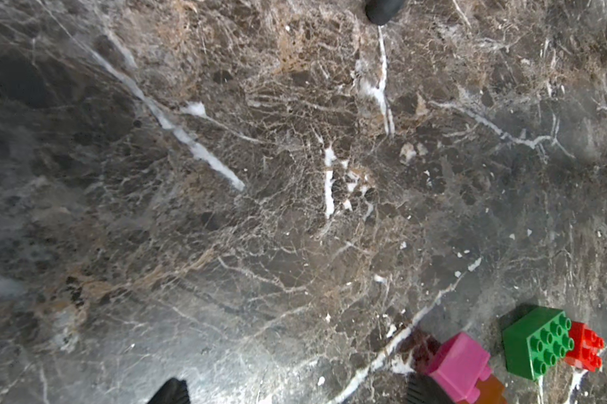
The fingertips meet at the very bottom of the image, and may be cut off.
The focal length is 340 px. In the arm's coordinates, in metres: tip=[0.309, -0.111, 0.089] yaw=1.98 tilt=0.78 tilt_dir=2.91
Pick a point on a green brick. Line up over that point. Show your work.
Green brick: pixel (537, 340)
Spot straight below the gripper: (211, 332)
Offset right in the image: about 0.247 m
Offset up in the image: about -0.032 m
Image right, in the arm's axes = (cos(yaw), sin(yaw)) = (cos(1.98), sin(1.98)) = (-0.398, 0.917)
Image up, in the arm's axes = (-sin(yaw), cos(yaw)) = (-0.917, -0.398)
Move = offset right * image right + offset up * image up = 0.247 * (-0.398, 0.917) + (-0.032) * (-0.917, -0.398) = (-0.069, 0.239) m
New position = tip + move = (0.309, -0.111) + (-0.069, 0.239) = (0.240, 0.128) m
Length of the move = sqrt((-0.069)^2 + 0.239^2) = 0.249 m
Lined up before the move (within 0.02 m)? 0.249 >= 0.02, so no
